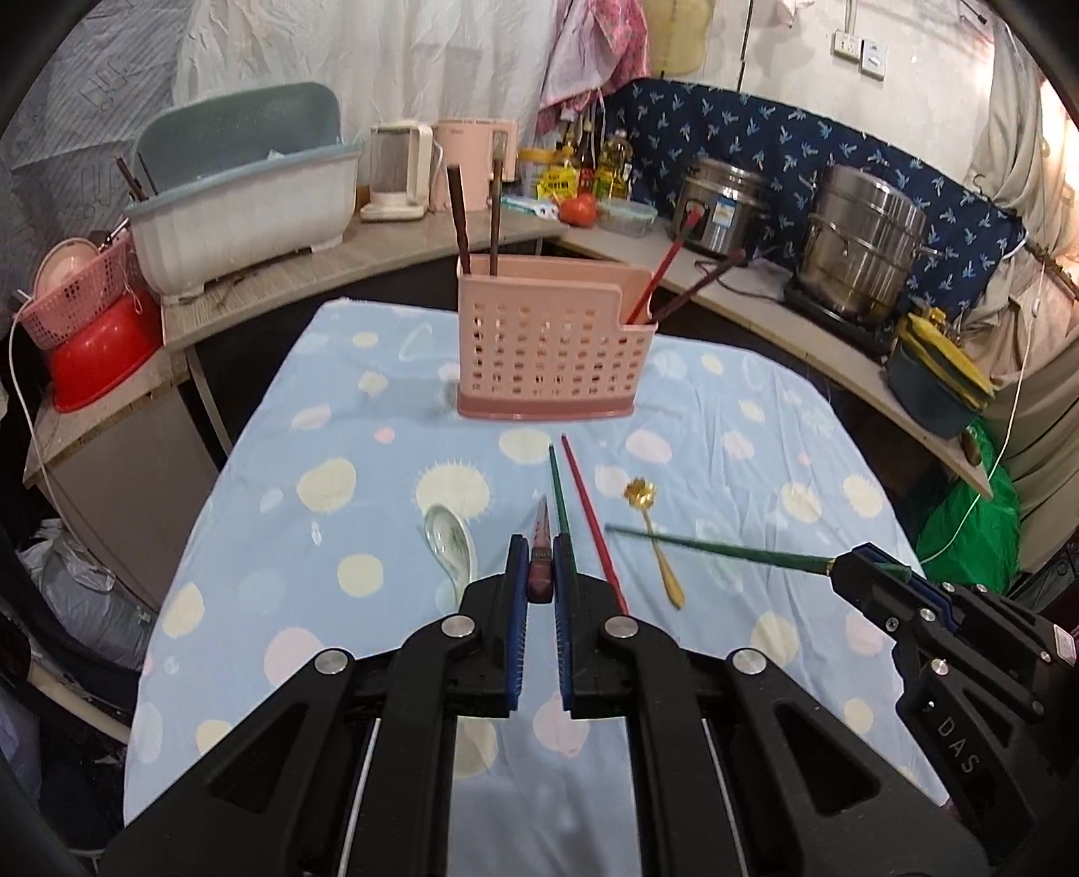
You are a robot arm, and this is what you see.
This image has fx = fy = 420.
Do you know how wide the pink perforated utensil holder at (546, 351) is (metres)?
0.180 metres, roughly.
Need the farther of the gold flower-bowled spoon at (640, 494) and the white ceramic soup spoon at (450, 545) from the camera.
That's the gold flower-bowled spoon.
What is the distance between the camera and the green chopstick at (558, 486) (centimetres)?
About 34.9 centimetres.
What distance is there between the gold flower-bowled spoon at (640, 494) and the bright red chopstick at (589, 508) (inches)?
Straight line: 1.9 inches.
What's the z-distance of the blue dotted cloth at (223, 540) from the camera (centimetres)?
25.1 centimetres.
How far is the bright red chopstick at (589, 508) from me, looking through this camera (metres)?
Depth: 0.334 metres.
